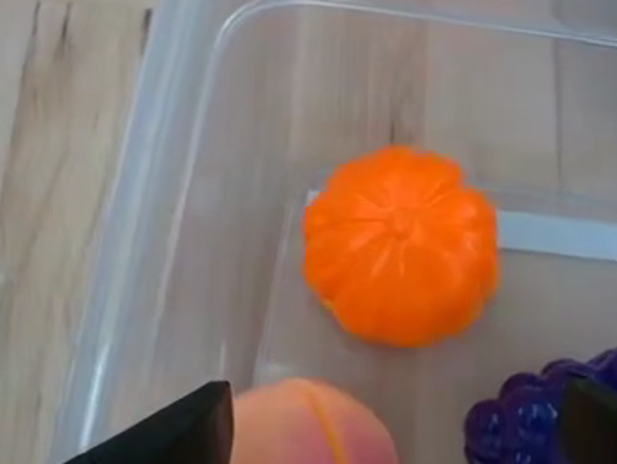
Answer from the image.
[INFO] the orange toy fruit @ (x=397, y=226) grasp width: 47 millimeters.
